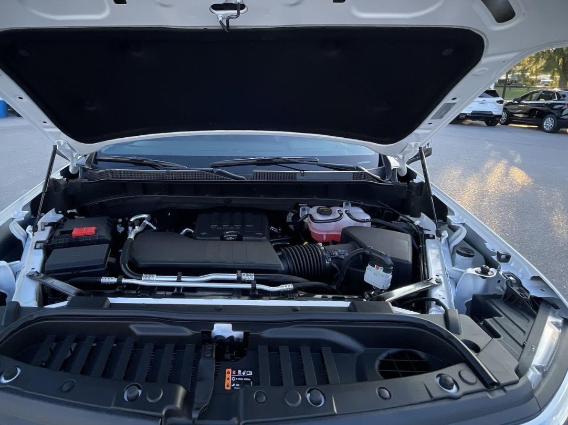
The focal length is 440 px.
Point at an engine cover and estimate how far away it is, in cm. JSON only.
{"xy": [200, 255], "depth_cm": 122.4}
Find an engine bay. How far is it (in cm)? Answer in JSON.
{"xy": [234, 314], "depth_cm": 97.2}
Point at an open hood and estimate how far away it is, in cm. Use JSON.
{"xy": [238, 25], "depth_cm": 112.6}
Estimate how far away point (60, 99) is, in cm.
137.5
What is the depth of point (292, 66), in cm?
128.5
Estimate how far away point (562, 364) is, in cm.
87.9
